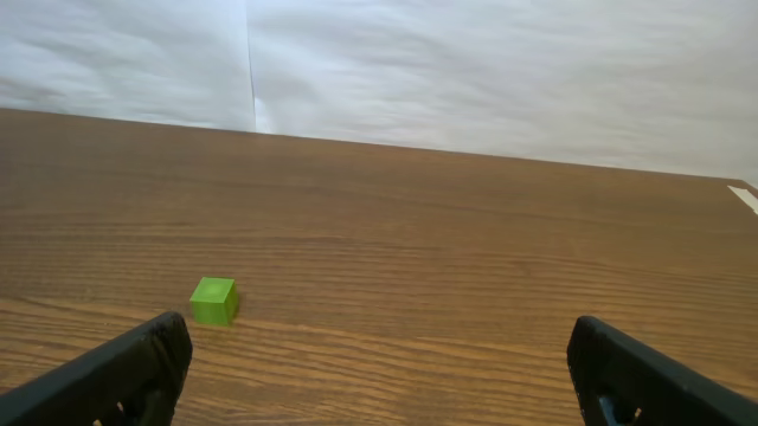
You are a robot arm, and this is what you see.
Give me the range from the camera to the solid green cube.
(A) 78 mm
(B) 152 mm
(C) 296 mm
C
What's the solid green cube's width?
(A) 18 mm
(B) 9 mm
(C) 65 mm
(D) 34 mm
D
